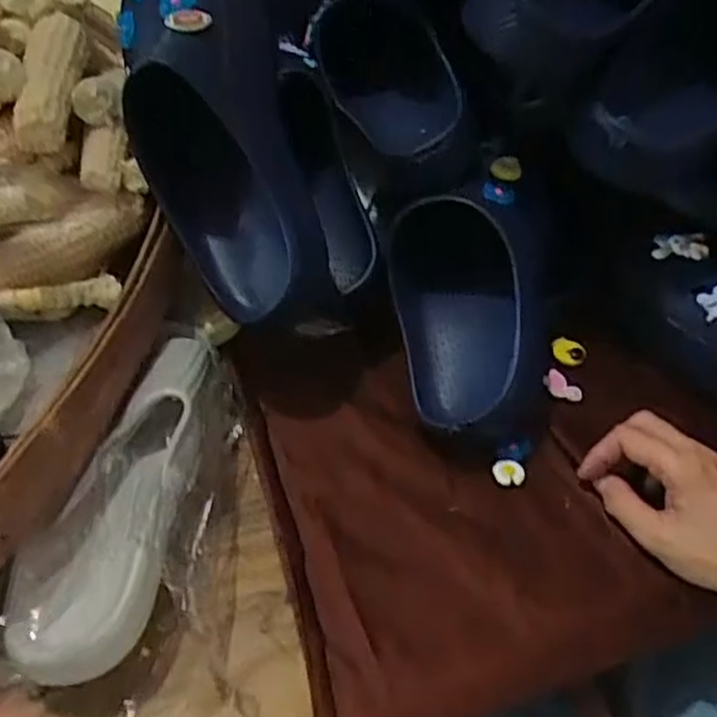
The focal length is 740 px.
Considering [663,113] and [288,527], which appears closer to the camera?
[288,527]

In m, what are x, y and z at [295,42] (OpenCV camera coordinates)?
(-0.052, -0.262, 0.618)

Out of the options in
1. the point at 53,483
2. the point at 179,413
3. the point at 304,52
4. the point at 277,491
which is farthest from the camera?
the point at 304,52

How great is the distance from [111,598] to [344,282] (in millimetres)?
293

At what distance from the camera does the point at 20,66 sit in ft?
1.67

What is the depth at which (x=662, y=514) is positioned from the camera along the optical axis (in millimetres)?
462

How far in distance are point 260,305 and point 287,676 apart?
0.24m

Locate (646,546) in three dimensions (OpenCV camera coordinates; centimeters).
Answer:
(18.1, 11.8, 46.6)

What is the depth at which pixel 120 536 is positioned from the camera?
38.9cm

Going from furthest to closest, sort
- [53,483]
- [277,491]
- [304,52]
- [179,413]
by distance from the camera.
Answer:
[304,52] → [277,491] → [179,413] → [53,483]

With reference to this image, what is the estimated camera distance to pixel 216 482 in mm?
510

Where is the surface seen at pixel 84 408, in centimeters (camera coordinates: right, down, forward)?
(-16.2, 3.0, 43.6)

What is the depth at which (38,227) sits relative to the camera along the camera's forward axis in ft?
1.71

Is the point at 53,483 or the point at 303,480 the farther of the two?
the point at 303,480

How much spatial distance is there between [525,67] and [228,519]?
373 millimetres

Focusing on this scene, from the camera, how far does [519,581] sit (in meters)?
0.46

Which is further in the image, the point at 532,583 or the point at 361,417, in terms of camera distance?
the point at 361,417

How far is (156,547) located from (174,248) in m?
0.23

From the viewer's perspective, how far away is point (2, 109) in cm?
51.5

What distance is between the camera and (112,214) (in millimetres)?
543

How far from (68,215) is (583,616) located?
0.43m

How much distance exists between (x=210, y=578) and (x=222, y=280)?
8.14 inches

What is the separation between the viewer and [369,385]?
58.7 centimetres
